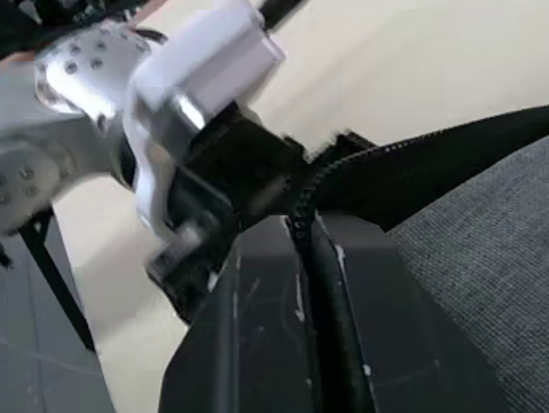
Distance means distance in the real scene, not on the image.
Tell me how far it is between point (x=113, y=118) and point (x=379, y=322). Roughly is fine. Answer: 20 centimeters
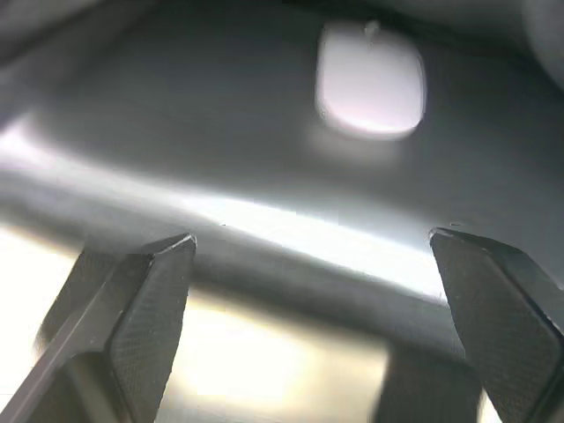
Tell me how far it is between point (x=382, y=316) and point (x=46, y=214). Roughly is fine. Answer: 15 centimeters
